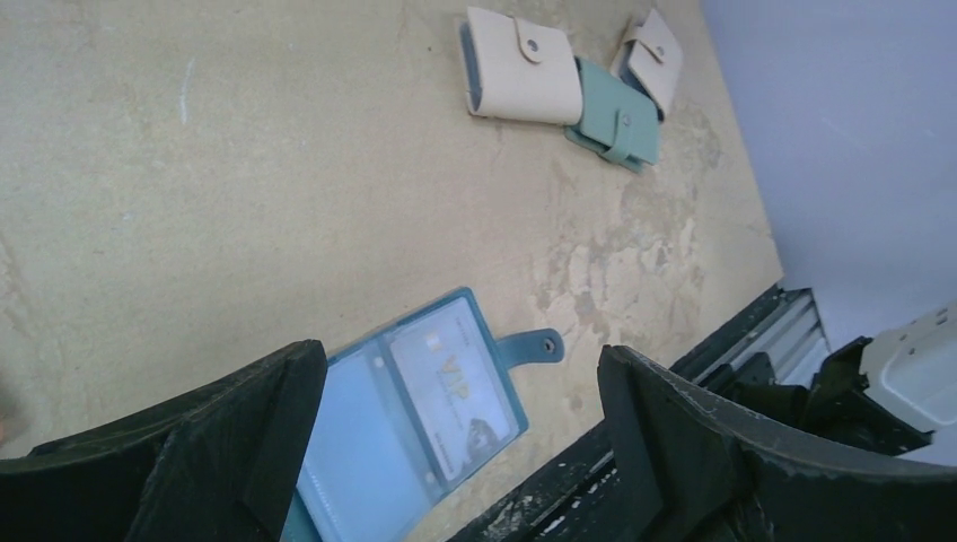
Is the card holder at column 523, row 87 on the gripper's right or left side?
right

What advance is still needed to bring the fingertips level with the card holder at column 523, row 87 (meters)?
0.255

